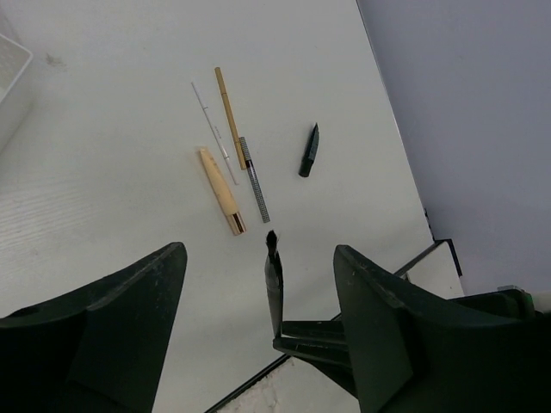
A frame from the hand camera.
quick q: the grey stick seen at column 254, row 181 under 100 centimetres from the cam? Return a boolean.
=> True
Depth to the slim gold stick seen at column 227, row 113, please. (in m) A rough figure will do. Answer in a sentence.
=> The slim gold stick seen at column 227, row 113 is at a depth of 0.48 metres.
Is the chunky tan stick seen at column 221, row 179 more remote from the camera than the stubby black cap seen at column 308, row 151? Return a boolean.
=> False
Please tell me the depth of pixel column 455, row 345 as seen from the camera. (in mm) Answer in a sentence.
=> The camera sees pixel column 455, row 345 at a depth of 54 millimetres.
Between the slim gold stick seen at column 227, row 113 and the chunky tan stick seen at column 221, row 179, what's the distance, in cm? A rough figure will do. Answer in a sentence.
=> The direct distance between the slim gold stick seen at column 227, row 113 and the chunky tan stick seen at column 221, row 179 works out to 10 centimetres.
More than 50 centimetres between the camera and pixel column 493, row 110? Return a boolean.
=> True
